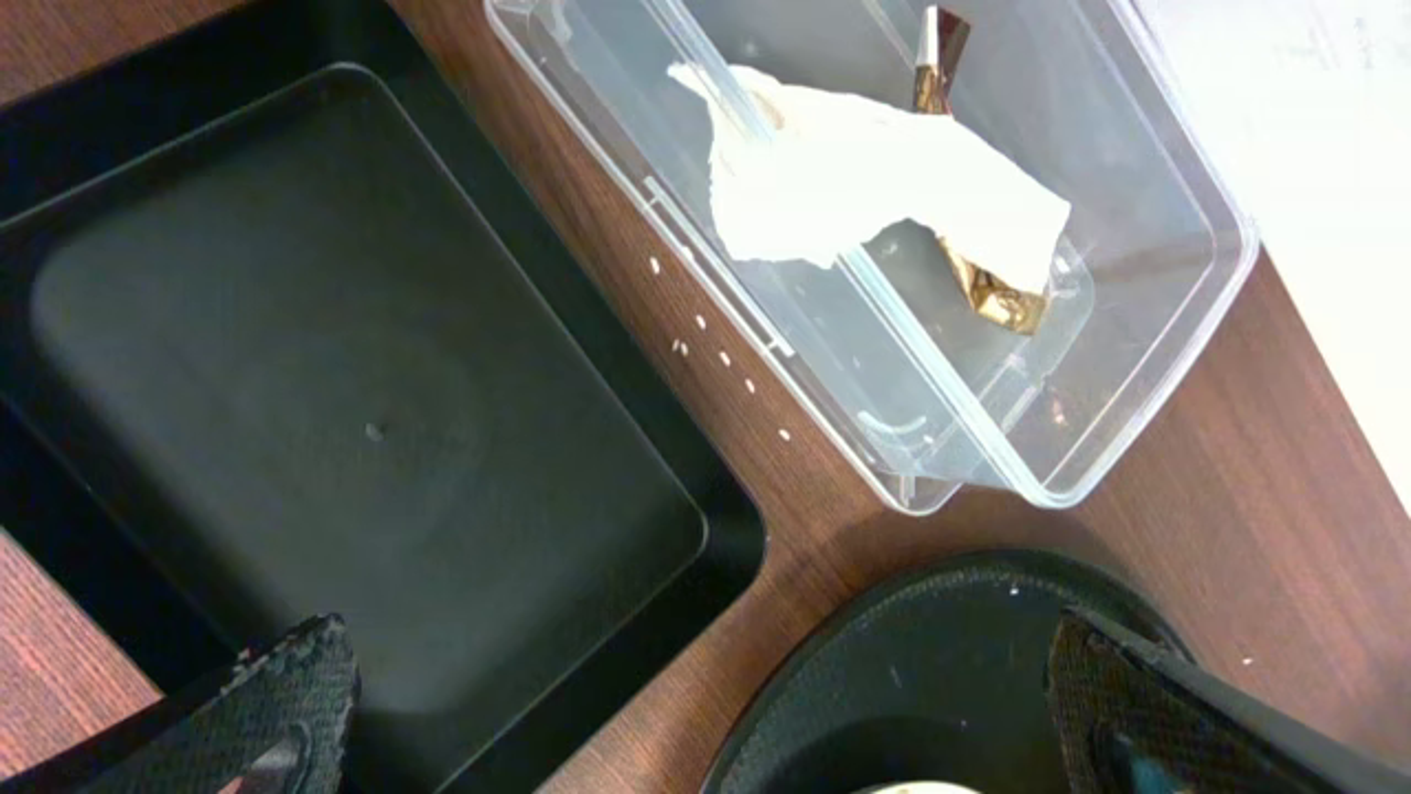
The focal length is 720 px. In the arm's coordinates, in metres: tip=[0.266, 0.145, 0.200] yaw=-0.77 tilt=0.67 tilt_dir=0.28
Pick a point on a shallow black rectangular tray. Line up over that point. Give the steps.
Shallow black rectangular tray: pixel (345, 420)
Spot straight below the gripper: (514, 533)
Offset right in the image ≈ -0.064 m
Offset up in the image ≈ 0.043 m
Image right, in the arm's axes = (cos(yaw), sin(yaw)) = (cos(-0.77), sin(-0.77)) = (0.718, -0.696)
Image up, in the arm's axes = (-sin(yaw), cos(yaw)) = (0.696, 0.718)
Move = offset right × image right + offset up × image up = -0.064 × (0.718, -0.696) + 0.043 × (0.696, 0.718) = (-0.016, 0.075) m
New position = tip + move = (0.266, 0.145) + (-0.016, 0.075) = (0.250, 0.220) m
Distance to move = √((-0.016)² + 0.075²) = 0.077 m
Lined up before moving (within 0.02 m)? 0.077 ≥ 0.02, so no
